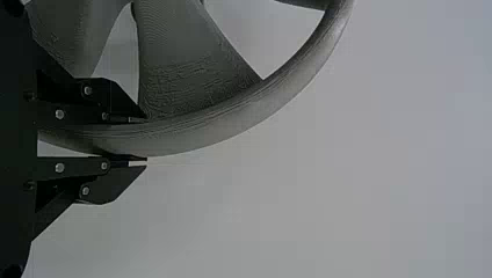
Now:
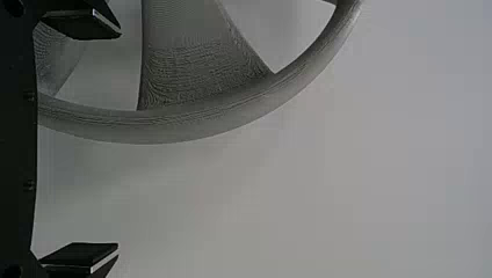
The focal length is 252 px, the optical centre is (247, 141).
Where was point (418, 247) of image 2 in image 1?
[349, 263]
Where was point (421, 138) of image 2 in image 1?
[362, 172]
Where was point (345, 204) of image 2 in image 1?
[292, 221]
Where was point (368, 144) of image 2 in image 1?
[317, 172]
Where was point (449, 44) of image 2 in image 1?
[392, 97]
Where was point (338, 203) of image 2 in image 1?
[286, 219]
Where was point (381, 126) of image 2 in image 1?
[329, 159]
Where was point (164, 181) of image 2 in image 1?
[142, 185]
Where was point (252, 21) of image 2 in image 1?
hidden
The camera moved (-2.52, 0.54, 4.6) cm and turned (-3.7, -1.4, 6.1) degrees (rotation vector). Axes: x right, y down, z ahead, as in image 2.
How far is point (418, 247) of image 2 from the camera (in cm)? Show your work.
Match in image 1: (349, 263)
Lens distortion: small
With the camera's turn undone = (349, 263) rotated by (3.7, 1.4, -6.1) degrees = (365, 233)
Disparity in x = 365 - 418 = -53 px
Pixels from centre = 365 - 247 = 118 px
Depth = (focal length * move right - pixels from centre * move ahead) / disparity = (252 * (-2.52) - 118 * 4.6) / (-53) = (-635.04 - 542.8) / (-53) = -1177.84 / (-53) = 22.2 cm
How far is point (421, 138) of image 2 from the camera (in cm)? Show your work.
Match in image 1: (362, 172)
Lens distortion: small
With the camera's turn undone = (362, 172) rotated by (3.7, 1.4, -6.1) degrees = (371, 143)
Disparity in x = 371 - 421 = -50 px
Pixels from centre = 371 - 247 = 124 px
Depth = (focal length * move right - pixels from centre * move ahead) / disparity = (252 * (-2.52) - 124 * 4.6) / (-50) = (-635.04 - 570.4) / (-50) = -1205.44 / (-50) = 24.1 cm
